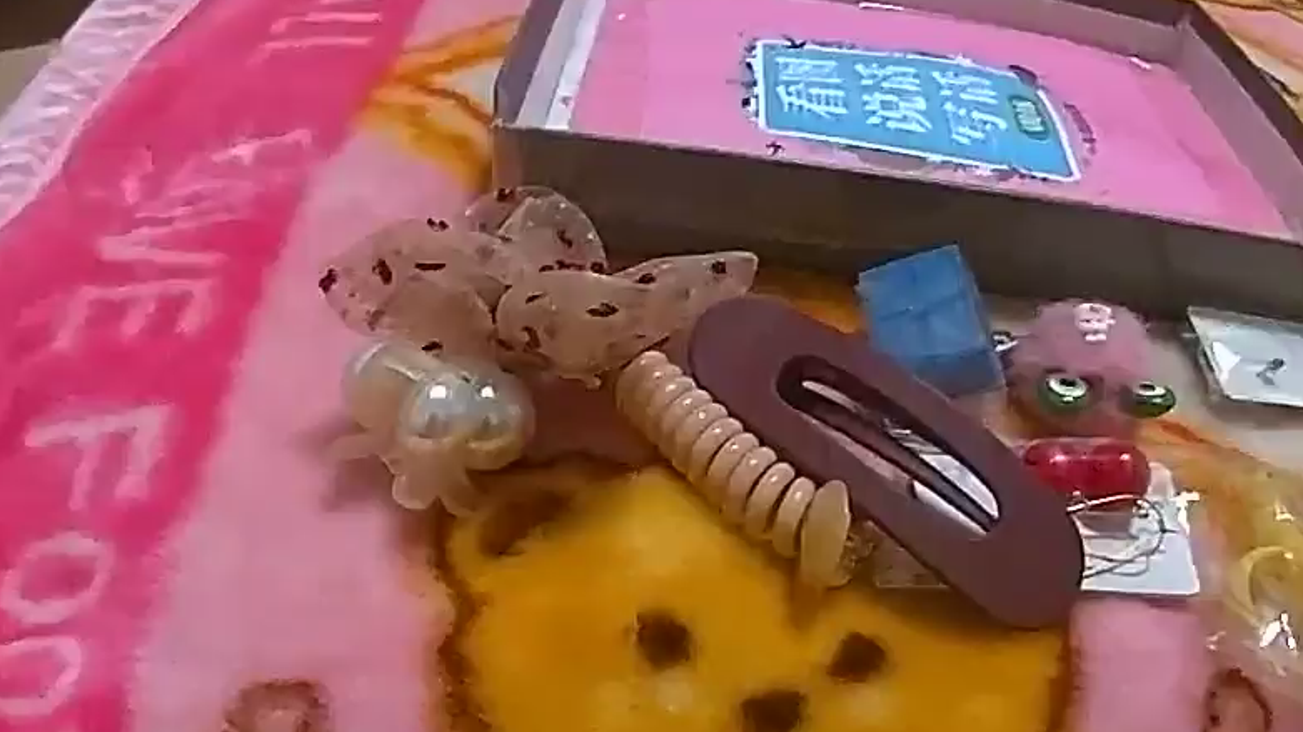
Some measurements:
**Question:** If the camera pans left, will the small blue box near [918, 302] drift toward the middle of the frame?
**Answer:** no

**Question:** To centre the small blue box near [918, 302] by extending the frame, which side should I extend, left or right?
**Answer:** right

